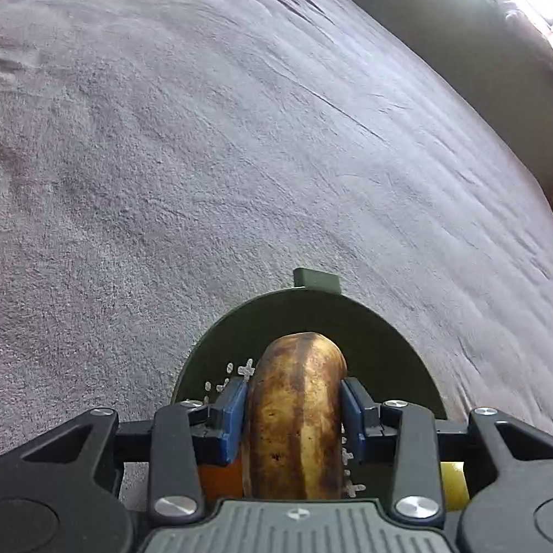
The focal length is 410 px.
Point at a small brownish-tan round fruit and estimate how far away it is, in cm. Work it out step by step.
Location: (293, 409)
Endpoints: (247, 414), (340, 417)
Span in pixels = sqrt((340 - 247)^2 + (417 - 414)^2) = 93 px
Real span: about 3.0 cm
Depth = focal length * real span / span in pixels = 410 * 3.0 / 93 = 13.2 cm
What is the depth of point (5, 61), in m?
0.275
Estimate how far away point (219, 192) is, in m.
0.362
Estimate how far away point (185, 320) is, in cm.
28.2
